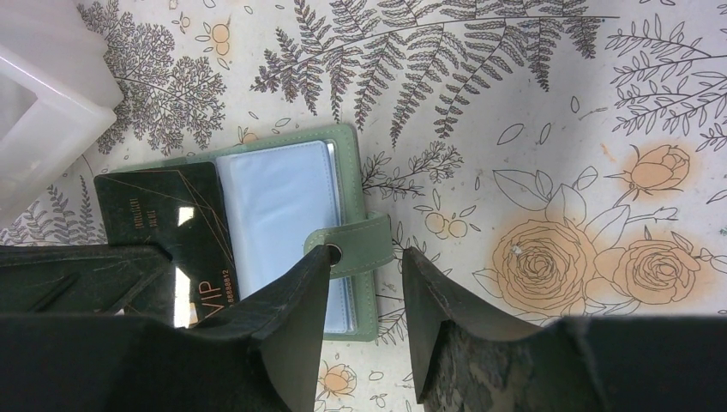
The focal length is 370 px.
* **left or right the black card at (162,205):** left
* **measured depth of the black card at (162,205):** 7 in
